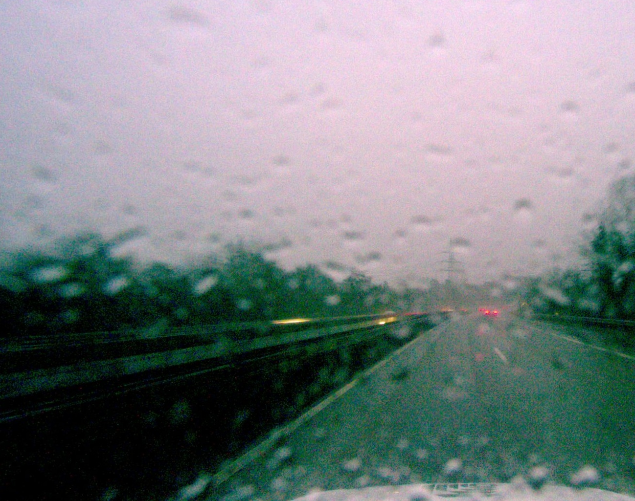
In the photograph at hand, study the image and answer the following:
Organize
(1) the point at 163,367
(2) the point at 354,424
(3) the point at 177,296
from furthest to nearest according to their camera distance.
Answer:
(3) the point at 177,296 > (1) the point at 163,367 > (2) the point at 354,424

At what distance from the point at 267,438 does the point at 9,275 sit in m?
30.9

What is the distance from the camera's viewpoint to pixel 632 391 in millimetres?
6924

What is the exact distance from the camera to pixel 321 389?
9144mm

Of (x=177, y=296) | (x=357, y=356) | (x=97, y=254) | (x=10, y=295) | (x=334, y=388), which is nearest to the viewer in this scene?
(x=334, y=388)

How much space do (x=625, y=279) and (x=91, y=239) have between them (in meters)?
39.4

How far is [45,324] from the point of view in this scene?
91.7 feet

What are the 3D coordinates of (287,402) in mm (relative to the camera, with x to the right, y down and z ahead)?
(-434, 2420, 7874)

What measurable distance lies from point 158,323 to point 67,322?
6.57m

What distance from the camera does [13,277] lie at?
1279 inches

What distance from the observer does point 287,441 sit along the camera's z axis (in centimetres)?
588

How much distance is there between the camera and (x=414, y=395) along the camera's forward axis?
8.17m

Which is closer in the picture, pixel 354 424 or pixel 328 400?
pixel 354 424

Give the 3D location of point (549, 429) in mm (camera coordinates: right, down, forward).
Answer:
(2783, 2153, 5132)

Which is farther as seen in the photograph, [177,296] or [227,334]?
[177,296]

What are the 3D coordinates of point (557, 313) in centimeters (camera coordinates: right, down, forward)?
(2446, 613, 4417)

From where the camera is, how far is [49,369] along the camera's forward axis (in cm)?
498

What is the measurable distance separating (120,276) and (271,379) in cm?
2493

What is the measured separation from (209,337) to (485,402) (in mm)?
4240

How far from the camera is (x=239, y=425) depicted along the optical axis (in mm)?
6518

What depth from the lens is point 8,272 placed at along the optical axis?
3241 cm

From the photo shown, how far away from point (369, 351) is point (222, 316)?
1172 inches

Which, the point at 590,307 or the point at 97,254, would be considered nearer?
the point at 97,254
